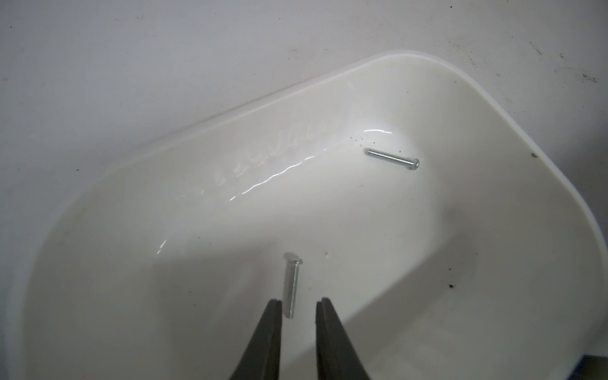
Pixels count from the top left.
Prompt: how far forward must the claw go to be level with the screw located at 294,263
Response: About 4.8 cm along the axis.

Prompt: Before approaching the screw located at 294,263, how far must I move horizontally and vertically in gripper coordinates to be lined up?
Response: The gripper should go 0.4 cm left and 2.4 cm down.

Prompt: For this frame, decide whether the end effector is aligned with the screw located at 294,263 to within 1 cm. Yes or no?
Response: No

